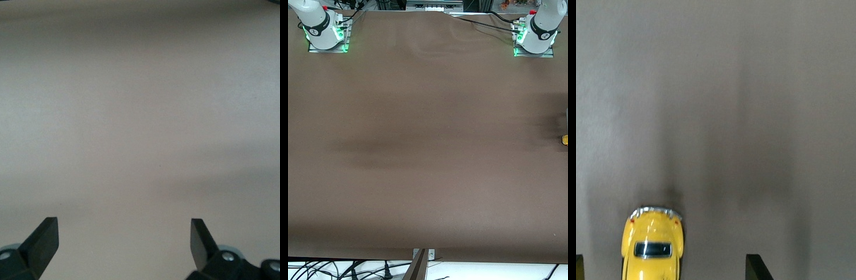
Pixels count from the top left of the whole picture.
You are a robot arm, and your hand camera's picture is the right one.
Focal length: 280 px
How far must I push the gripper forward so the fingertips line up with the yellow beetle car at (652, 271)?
0.7 inches from the fingertips.
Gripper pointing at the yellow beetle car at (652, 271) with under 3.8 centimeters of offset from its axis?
yes
